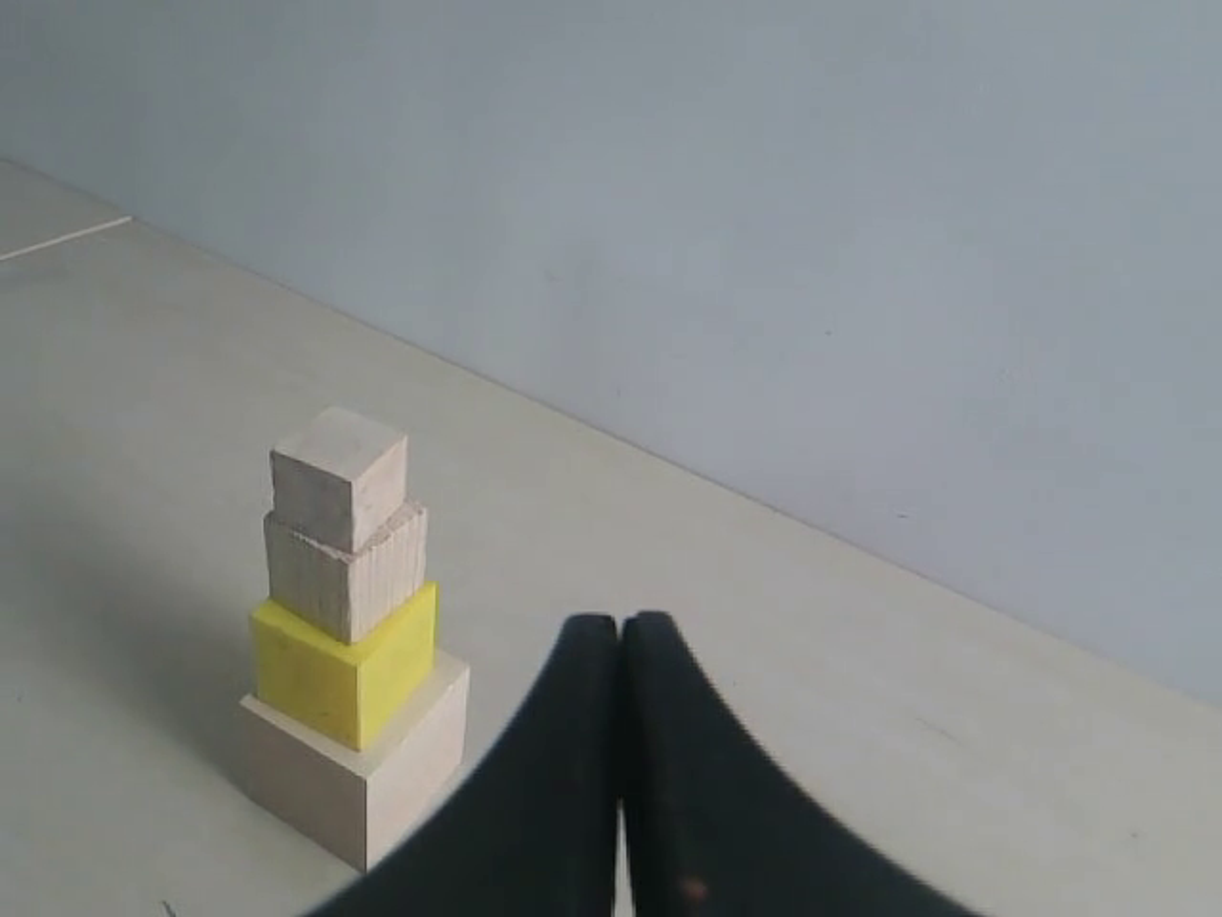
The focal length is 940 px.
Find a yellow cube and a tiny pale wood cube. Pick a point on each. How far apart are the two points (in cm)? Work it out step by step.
Yellow cube: pixel (340, 688), depth ~ 42.3 cm
Tiny pale wood cube: pixel (346, 593), depth ~ 40.0 cm
Difference in the image plane ~ 4.7 cm
Depth difference = 42.3 - 40.0 = 2.3 cm
Total distance = sqrt(difference in the image plane**2 + depth difference**2) = sqrt(4.7**2 + 2.3**2) = 5.2 cm
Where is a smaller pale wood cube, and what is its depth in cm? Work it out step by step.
Pixel: (340, 469)
Opposite edges: (271, 452), (401, 502)
Size in the image = sqrt((401 - 271)**2 + (502 - 452)**2) = 139 px
Physical size ~ 6.0 cm
Depth = focal length * physical size / size in the image = 940 * 6.0 / 139 = 40.6 cm
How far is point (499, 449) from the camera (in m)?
0.790
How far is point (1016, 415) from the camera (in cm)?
63.3
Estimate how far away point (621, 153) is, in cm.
70.3
